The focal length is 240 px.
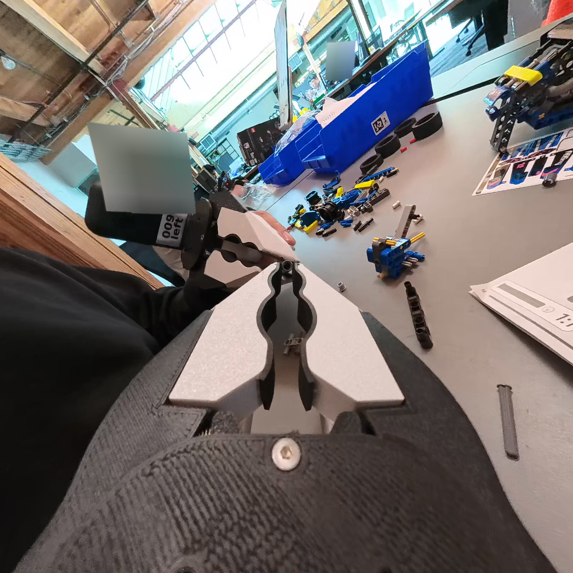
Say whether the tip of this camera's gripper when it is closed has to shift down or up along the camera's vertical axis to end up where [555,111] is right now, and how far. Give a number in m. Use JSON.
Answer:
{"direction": "up", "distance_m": 0.150}

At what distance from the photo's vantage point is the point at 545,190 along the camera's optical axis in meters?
0.194

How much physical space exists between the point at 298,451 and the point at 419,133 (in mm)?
522

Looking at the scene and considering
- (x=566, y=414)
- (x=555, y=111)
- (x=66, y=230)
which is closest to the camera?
(x=566, y=414)

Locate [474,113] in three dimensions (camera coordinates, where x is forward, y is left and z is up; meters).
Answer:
(0.367, -0.287, 0.264)

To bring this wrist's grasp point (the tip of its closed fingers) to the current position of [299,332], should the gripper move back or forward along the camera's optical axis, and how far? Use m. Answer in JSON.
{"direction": "forward", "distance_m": 0.105}

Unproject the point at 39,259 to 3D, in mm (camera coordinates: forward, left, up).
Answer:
(310, 318, 35)

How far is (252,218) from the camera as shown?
0.611 feet

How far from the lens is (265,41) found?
15.746ft

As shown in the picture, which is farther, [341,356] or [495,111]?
[495,111]

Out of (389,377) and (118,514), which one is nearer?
(118,514)

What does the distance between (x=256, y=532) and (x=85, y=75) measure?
5.757m

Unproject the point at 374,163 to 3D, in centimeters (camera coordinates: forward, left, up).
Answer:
(44.7, -16.5, 22.8)

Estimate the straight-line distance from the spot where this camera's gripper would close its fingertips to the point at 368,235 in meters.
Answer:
0.195

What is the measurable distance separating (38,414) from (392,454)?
0.274 meters

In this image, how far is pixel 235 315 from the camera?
9.2cm

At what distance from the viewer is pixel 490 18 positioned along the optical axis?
5.358 ft

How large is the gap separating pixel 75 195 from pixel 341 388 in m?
5.582

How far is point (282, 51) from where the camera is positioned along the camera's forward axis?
114.7 centimetres

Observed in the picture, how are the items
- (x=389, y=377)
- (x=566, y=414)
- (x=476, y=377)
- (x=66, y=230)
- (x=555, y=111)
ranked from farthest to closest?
(x=66, y=230) → (x=555, y=111) → (x=476, y=377) → (x=566, y=414) → (x=389, y=377)

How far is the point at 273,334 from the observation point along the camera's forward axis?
0.283 m

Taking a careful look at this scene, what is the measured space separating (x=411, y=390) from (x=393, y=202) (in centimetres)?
32.1

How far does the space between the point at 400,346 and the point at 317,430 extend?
4.87 inches

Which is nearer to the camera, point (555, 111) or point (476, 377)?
point (476, 377)

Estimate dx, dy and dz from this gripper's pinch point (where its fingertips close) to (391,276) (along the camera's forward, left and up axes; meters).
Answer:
(0.074, -0.099, -0.005)

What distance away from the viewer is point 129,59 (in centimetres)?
366.9

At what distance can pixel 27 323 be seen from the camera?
223mm
